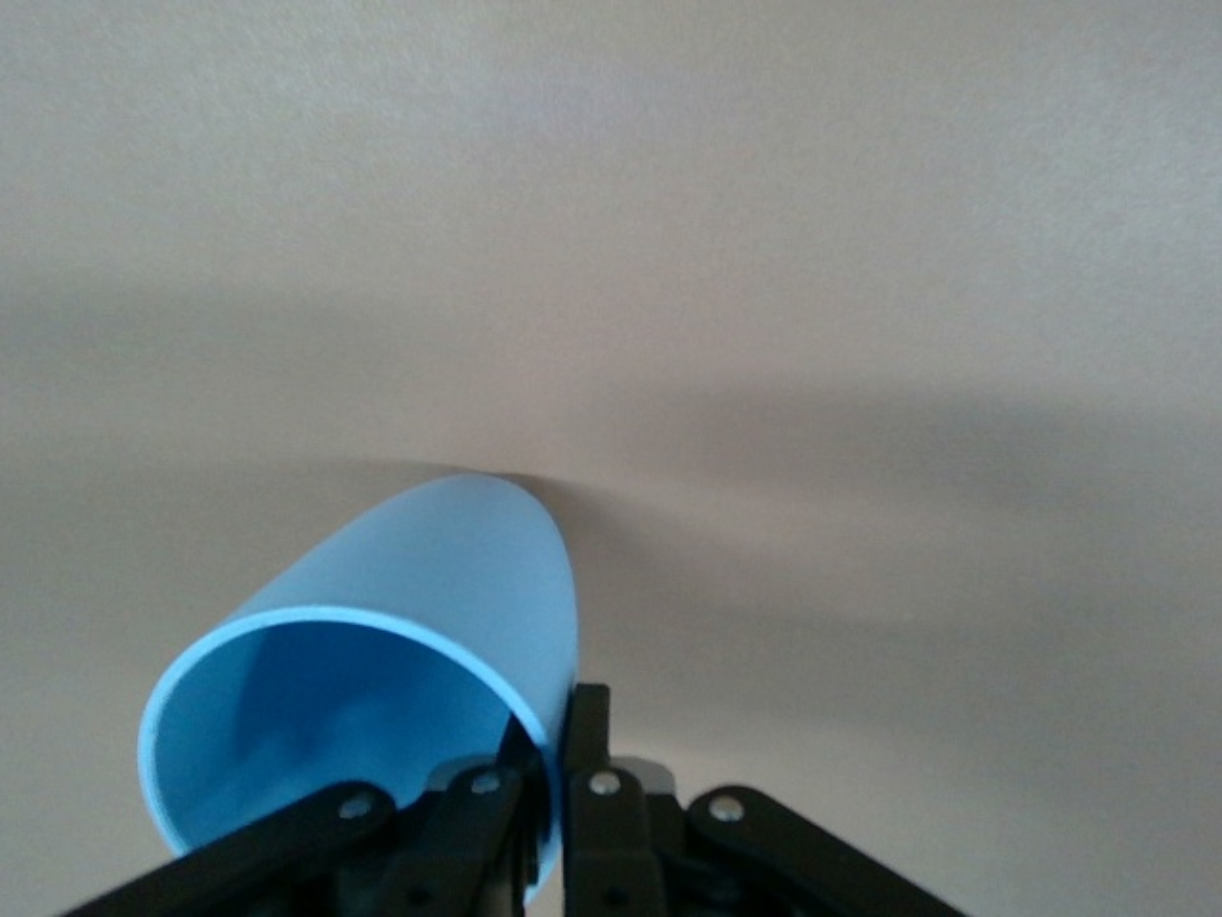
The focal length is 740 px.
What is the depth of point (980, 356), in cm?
21.8
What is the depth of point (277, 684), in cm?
17.6
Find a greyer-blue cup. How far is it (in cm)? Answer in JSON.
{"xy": [379, 667], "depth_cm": 20.4}
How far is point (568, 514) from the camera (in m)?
0.239
